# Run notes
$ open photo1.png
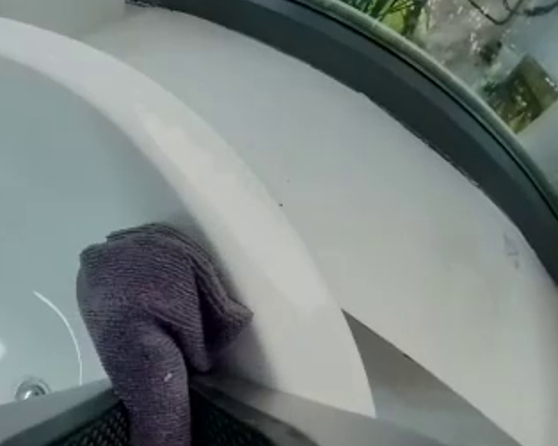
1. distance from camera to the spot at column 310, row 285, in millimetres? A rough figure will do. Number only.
112
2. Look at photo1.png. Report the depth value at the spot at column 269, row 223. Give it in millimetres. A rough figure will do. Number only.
105
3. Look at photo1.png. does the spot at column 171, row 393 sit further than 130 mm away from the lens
no
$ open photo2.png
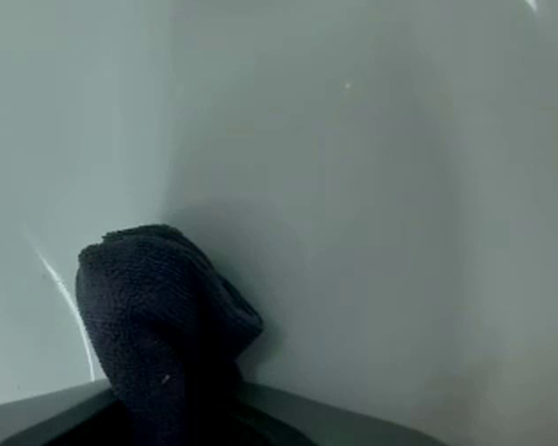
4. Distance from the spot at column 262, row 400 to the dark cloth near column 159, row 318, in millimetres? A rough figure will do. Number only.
45
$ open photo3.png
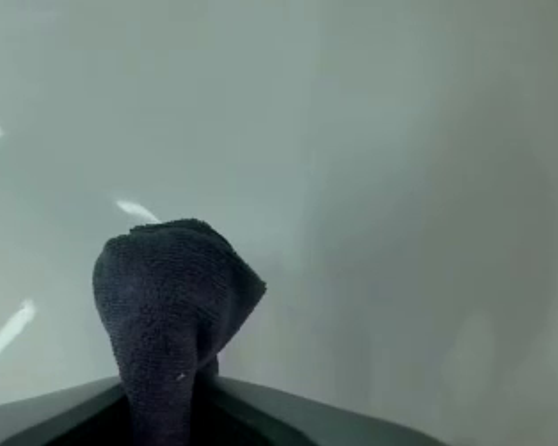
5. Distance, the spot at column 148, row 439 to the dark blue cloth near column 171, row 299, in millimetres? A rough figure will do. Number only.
55
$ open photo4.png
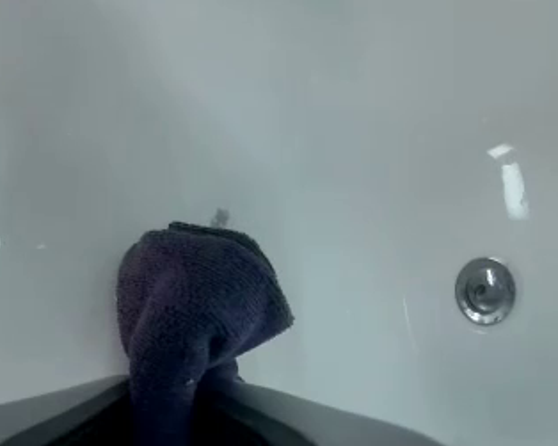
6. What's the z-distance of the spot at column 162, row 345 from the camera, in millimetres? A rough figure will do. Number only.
73
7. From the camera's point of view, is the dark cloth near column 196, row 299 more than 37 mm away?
yes
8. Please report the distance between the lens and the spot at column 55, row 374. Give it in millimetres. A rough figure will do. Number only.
100
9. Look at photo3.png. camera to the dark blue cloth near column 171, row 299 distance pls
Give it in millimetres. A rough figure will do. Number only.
78
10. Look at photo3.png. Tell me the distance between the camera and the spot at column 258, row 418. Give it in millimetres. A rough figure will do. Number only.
70
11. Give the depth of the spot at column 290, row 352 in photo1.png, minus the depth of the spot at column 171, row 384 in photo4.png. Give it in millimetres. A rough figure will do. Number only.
28
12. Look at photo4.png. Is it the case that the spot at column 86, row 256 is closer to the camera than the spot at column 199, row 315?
no
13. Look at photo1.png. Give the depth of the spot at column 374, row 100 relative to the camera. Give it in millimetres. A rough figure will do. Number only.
367
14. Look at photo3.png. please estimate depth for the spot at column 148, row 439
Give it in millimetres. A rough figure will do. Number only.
71
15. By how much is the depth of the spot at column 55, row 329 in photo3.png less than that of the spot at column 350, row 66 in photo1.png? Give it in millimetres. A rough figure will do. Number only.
210
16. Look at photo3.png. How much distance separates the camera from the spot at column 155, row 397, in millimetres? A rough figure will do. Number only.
73
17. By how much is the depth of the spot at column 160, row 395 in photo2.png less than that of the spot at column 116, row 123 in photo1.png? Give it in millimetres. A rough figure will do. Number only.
21
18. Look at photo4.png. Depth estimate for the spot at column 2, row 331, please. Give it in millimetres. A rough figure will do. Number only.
84
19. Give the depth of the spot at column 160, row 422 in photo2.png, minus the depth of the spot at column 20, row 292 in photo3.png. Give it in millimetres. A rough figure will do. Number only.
-68
